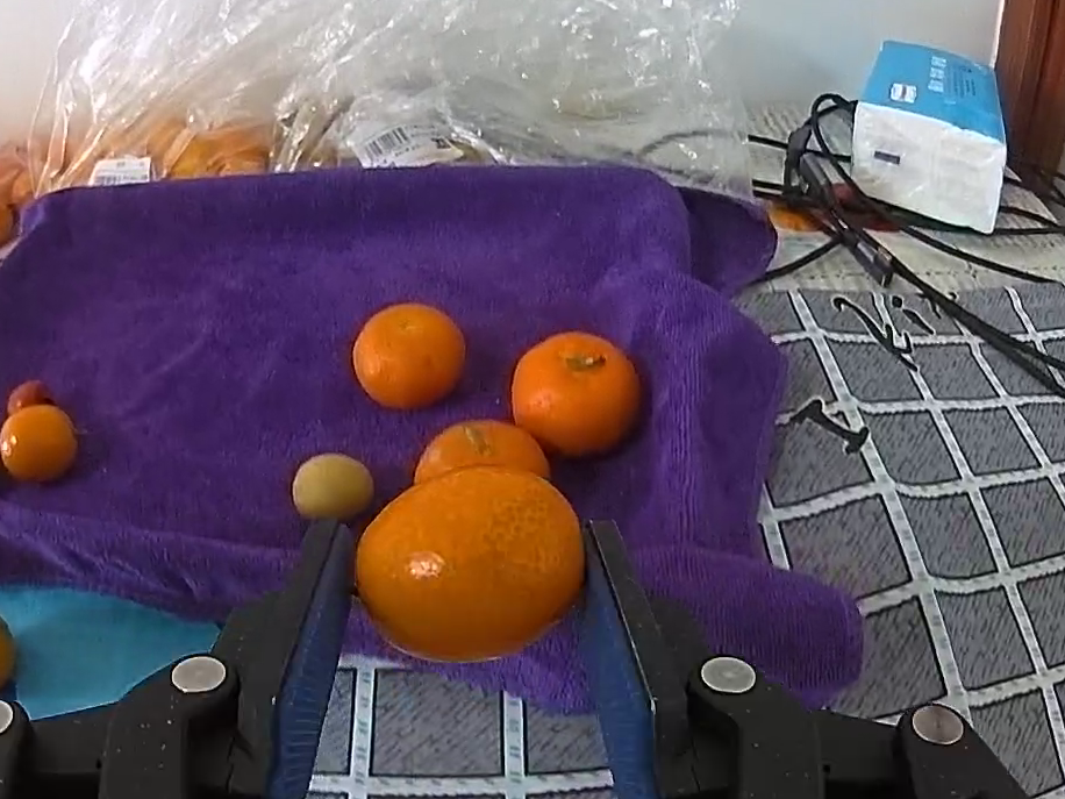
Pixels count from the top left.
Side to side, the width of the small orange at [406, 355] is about 4.0 cm.
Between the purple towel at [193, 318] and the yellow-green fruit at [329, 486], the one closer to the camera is the yellow-green fruit.
